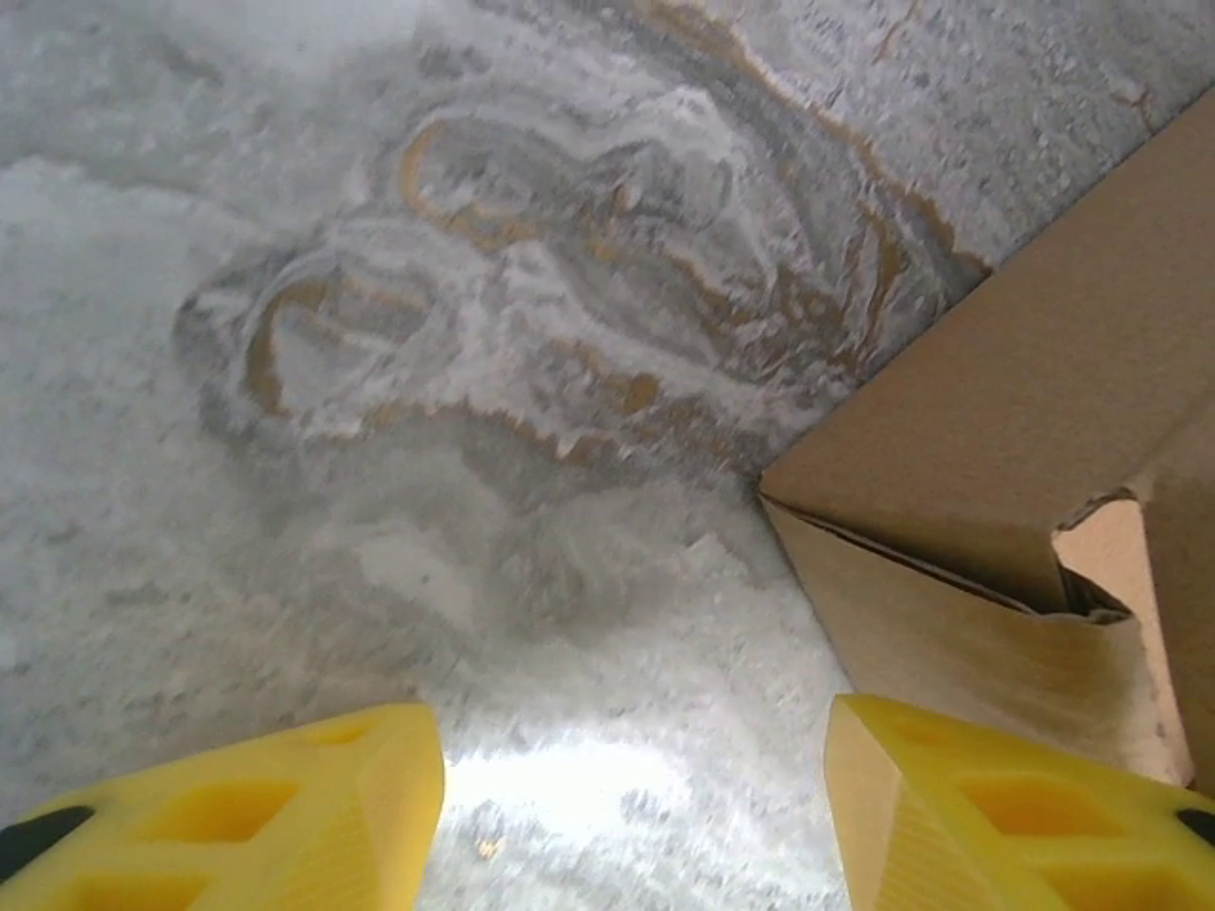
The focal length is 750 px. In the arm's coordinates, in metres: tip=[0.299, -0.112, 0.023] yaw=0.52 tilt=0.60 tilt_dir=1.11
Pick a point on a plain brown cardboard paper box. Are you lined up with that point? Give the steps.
Plain brown cardboard paper box: pixel (1028, 456)
Where the gripper would land if lowered vertically: (585, 700)
Gap right in the image ≈ 0.036 m
Gap up in the image ≈ 0.036 m
Image right, in the arm's axes = (cos(yaw), sin(yaw)) = (cos(0.52), sin(0.52)) = (0.868, 0.497)
Image up, in the arm's axes = (-sin(yaw), cos(yaw)) = (-0.497, 0.868)
Move = gap right × image right + gap up × image up = 0.036 × (0.868, 0.497) + 0.036 × (-0.497, 0.868) = (0.013, 0.049) m
New position = tip + move = (0.299, -0.112) + (0.013, 0.049) = (0.312, -0.063) m
Distance to move = √(0.013² + 0.049²) = 0.051 m
Lined up (within 0.02 m)? 0.051 ≥ 0.02, so no
